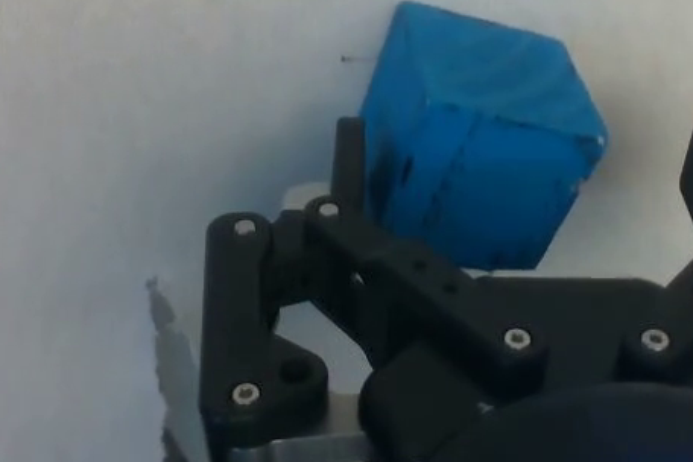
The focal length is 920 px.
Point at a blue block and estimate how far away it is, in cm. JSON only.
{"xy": [485, 129], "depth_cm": 21.9}
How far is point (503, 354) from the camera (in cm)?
13.2
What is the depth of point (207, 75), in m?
0.257
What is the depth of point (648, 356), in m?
0.130
